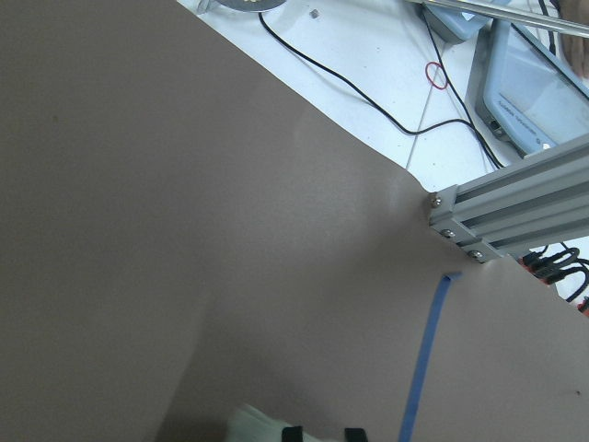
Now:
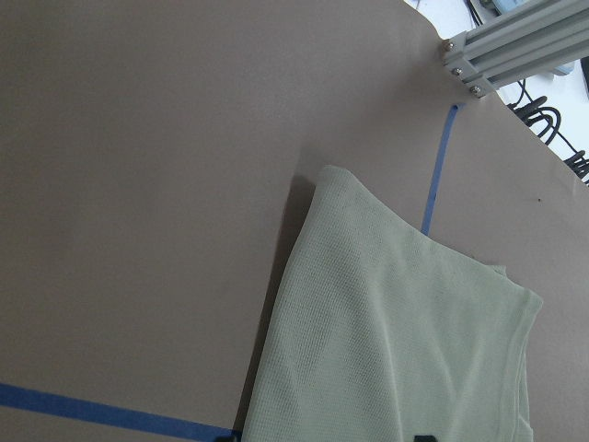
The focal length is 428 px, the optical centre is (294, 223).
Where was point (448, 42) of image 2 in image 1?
[435, 197]
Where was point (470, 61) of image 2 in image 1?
[463, 223]
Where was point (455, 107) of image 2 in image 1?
[446, 278]
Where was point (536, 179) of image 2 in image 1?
[571, 364]
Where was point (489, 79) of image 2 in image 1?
[491, 244]
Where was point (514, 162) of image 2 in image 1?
[539, 344]
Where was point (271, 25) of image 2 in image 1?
[171, 191]
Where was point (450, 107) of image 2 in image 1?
[440, 278]
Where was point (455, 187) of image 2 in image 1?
[448, 391]
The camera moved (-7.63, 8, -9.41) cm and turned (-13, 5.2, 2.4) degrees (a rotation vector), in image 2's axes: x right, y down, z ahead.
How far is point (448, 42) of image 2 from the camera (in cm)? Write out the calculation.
Match in image 1: (435, 197)
Lens distortion: small
With the camera's turn undone = (435, 197) rotated by (13, -5.2, -2.4) degrees = (395, 93)
Parallax in x = 395 - 448 = -53 px
Pixels from centre = 395 - 294 = 101 px
Depth = (focal length × move right - pixels from centre × move ahead) / parallax = (428 × (-7.63) - 101 × (-9.41)) / (-53) = (-3265.64 - (-950.41)) / (-53) = -2315.23 / (-53) = 43.7 cm
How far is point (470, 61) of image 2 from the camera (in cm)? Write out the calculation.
Match in image 1: (463, 223)
Lens distortion: small
With the camera's turn undone = (463, 223) rotated by (13, -5.2, -2.4) degrees = (421, 119)
Parallax in y = 119 - 61 = 58 px
Pixels from centre = 119 - 223 = -104 px
Depth = (focal length × move down - pixels from centre × move ahead) / parallax = (428 × 8 - (-104) × (-9.41)) / 58 = (3424 - 978.64) / 58 = 2445.36 / 58 = 42.2 cm
